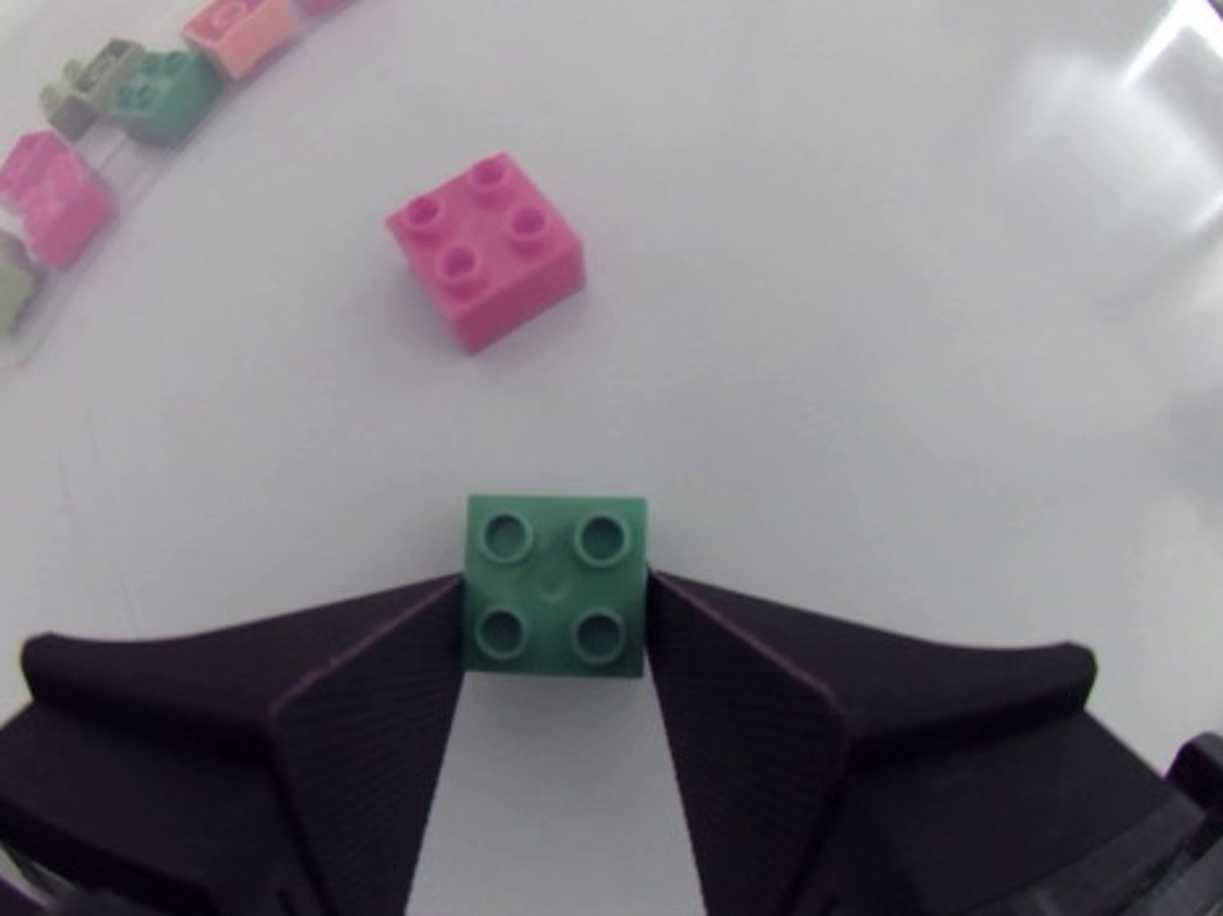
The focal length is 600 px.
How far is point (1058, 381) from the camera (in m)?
0.116
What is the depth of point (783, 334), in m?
0.126
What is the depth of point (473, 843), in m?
0.104
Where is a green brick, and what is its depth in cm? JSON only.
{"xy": [560, 557], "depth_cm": 9.7}
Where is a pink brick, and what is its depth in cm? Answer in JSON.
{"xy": [492, 248], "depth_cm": 11.7}
